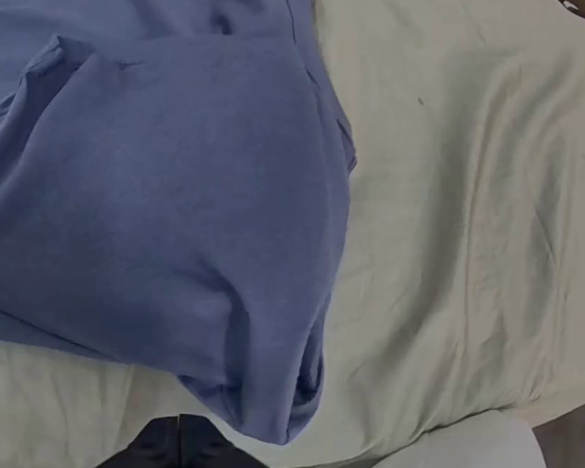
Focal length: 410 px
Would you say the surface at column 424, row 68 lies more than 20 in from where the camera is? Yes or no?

No

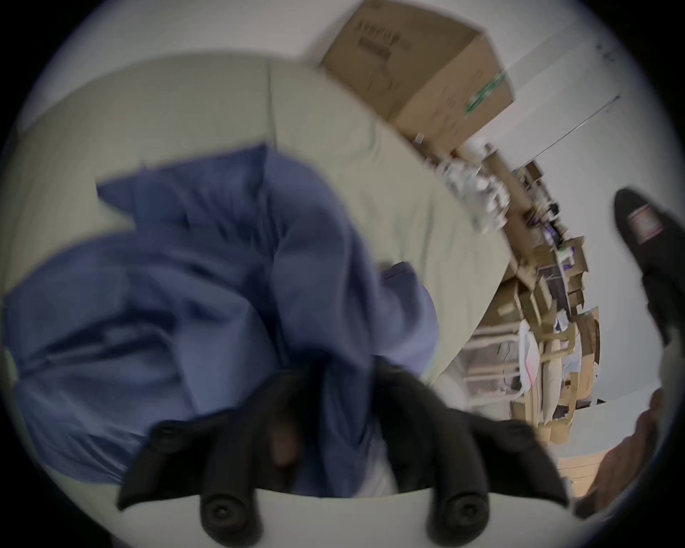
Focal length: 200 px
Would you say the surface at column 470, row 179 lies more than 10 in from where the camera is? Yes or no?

Yes

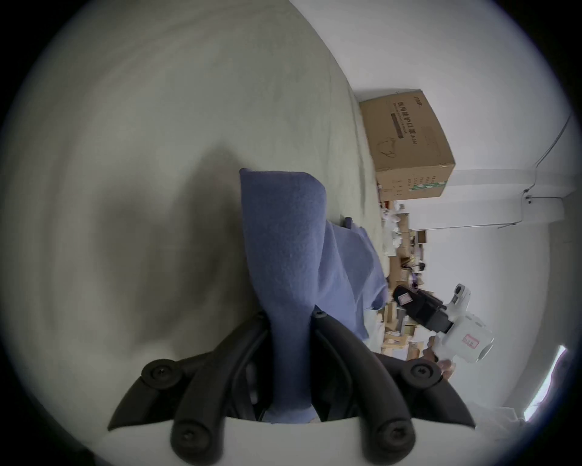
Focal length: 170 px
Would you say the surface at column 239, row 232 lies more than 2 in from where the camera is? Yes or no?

Yes

